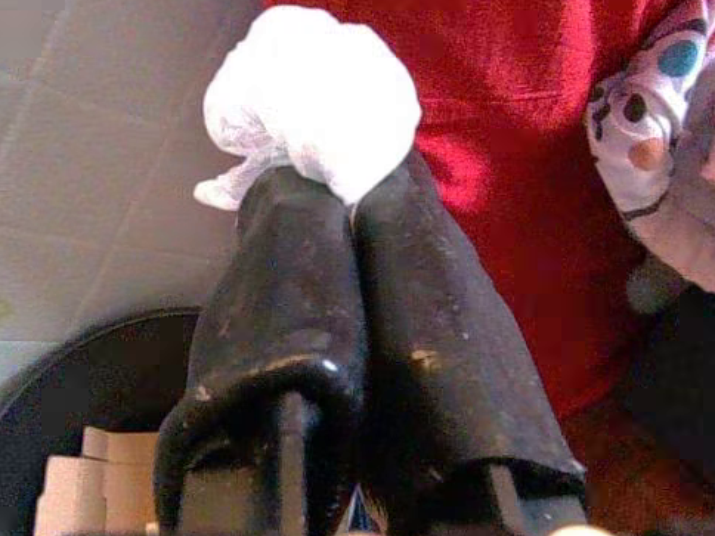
Please report the distance between the lens and the tissue. Give it in centimetres. -> approx. 7.0 centimetres
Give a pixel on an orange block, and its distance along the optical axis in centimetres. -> no orange block visible
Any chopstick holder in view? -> no
